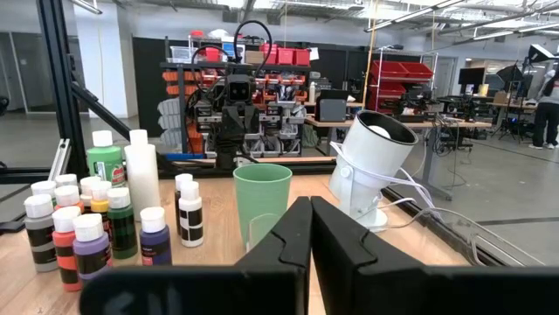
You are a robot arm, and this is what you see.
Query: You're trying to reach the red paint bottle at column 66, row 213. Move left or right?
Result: left
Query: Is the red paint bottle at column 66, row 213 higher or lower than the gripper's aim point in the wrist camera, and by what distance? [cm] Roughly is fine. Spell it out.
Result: down: twelve centimetres
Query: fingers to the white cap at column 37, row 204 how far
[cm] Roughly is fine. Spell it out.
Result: forty centimetres
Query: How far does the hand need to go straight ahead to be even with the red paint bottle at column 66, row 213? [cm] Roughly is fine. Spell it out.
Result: nineteen centimetres
